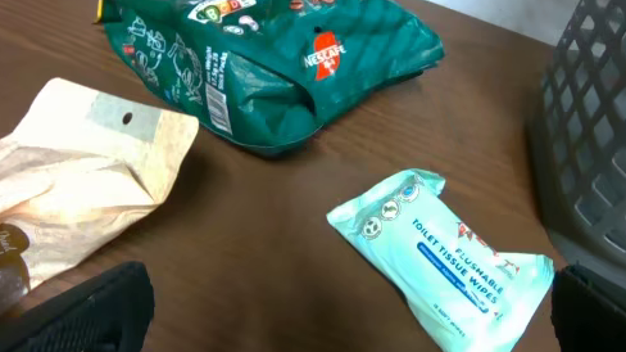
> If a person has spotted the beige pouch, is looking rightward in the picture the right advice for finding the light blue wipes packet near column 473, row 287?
yes
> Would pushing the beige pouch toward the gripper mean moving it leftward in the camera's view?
no
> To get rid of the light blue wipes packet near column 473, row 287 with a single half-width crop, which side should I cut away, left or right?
right
